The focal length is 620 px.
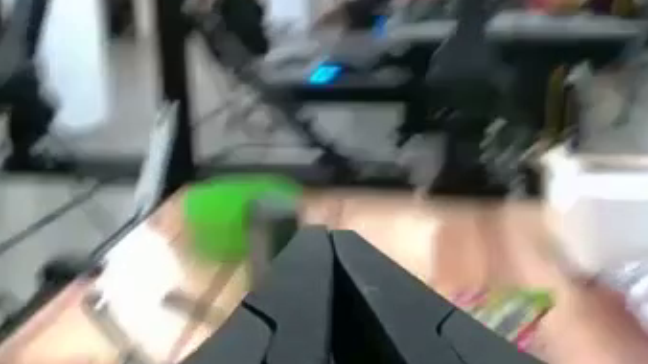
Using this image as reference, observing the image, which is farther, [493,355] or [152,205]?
[152,205]

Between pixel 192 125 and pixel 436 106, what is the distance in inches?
12.25

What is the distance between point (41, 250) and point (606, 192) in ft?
8.064

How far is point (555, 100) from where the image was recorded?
1.364 metres

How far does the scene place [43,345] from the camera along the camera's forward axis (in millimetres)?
463

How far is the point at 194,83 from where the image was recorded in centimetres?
80.5

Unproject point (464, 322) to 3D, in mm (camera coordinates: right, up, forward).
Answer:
(16, -16, 72)

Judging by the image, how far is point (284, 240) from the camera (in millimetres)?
497

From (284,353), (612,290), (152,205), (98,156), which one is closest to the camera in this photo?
(284,353)

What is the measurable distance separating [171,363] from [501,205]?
0.435 m

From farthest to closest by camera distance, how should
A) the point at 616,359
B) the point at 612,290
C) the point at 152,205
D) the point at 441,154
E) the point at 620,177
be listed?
the point at 441,154
the point at 152,205
the point at 620,177
the point at 612,290
the point at 616,359

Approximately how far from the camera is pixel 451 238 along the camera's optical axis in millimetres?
651

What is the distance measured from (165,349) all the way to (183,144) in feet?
1.304

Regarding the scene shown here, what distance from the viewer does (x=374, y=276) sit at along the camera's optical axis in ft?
0.277

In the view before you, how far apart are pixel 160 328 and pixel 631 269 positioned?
36.5cm

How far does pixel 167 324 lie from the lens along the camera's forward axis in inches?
19.47

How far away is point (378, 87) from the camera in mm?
1234

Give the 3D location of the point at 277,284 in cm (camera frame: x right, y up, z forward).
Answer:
(-0.6, -1.3, 8.1)

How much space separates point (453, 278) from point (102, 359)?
301 mm

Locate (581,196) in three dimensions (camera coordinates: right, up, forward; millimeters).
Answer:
(213, -11, 537)

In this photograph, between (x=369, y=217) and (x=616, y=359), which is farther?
(x=369, y=217)

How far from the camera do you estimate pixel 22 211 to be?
9.642 feet

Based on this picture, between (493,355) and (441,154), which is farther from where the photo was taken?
(441,154)
